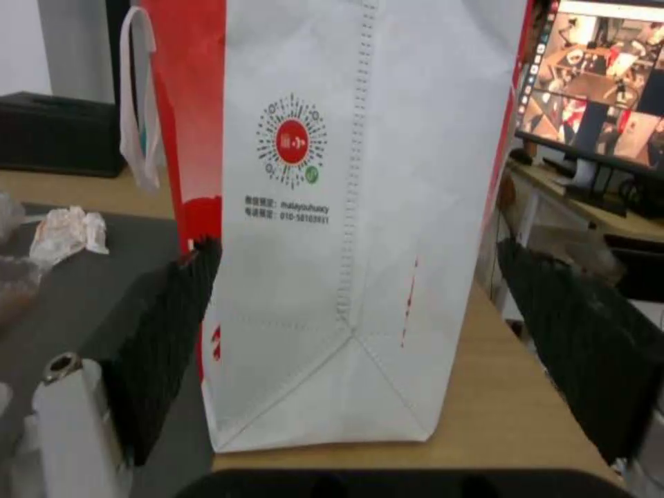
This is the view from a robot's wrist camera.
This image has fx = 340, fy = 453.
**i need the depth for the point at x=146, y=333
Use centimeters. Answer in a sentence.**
Its depth is about 8.3 centimeters.

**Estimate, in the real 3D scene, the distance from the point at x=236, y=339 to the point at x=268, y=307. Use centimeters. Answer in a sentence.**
I'd say 3.2 centimeters.

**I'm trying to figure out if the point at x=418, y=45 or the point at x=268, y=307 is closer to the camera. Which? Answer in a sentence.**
I'd say the point at x=418, y=45.

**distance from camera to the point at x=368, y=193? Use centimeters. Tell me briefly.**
23.3 centimeters or so.

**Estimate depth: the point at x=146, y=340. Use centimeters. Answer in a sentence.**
I'd say 8.3 centimeters.

